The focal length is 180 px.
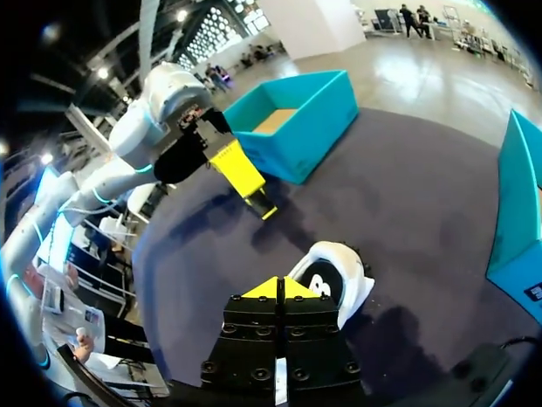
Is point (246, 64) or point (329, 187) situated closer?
point (329, 187)

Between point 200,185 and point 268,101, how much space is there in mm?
412

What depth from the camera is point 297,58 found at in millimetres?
4693

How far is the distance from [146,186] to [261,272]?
164.4cm

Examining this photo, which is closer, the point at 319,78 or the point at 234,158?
the point at 234,158

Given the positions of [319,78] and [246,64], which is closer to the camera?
[319,78]

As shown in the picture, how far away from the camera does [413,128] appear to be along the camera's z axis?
31.7cm

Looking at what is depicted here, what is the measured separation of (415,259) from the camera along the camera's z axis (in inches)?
7.75

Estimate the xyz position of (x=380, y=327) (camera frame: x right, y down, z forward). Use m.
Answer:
(0.147, 0.167, 0.174)

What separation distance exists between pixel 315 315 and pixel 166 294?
519 mm

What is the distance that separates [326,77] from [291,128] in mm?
254

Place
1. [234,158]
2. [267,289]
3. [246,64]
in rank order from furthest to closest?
[246,64]
[234,158]
[267,289]

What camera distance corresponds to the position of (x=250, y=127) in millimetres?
649

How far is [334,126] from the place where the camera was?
390 mm

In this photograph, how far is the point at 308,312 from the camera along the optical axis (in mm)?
71

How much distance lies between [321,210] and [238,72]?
25.358ft

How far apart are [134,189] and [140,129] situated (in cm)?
152.6

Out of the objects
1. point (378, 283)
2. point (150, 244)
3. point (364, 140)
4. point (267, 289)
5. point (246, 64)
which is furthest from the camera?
point (246, 64)

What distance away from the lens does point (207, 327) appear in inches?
11.87

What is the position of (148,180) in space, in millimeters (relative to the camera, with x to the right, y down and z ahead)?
(-276, -54, 347)

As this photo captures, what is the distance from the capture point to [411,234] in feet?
0.721

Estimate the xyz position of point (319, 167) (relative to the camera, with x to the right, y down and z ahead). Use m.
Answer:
(0.108, -0.081, 0.394)

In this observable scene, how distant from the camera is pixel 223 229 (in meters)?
0.437
